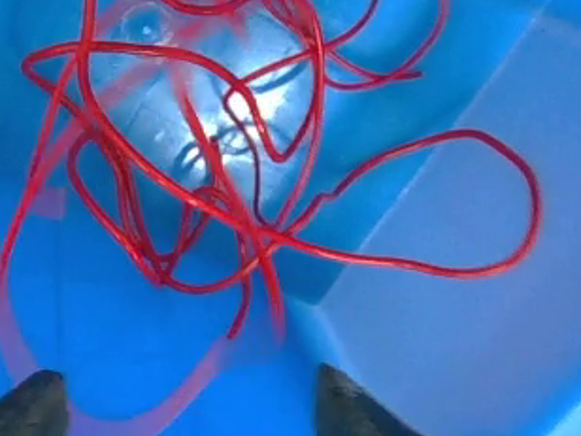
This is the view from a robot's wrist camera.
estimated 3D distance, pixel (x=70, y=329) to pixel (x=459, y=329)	11.7 cm
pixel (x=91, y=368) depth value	18.2 cm
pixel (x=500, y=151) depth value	24.0 cm
